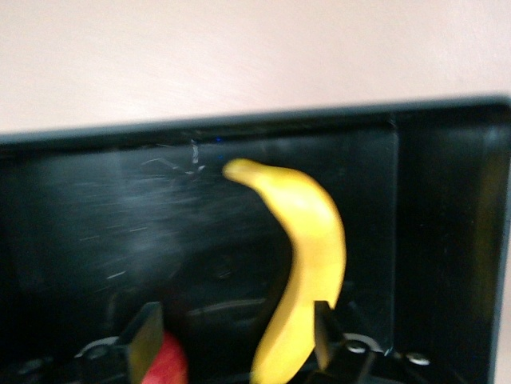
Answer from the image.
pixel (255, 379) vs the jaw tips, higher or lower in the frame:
Lower.
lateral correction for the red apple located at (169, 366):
Left.
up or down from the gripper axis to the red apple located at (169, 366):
Down.
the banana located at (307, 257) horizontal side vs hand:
Right.
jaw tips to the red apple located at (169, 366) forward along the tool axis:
0.065 meters.
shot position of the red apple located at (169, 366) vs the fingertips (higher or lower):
Lower.
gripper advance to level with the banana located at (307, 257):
0.059 meters.
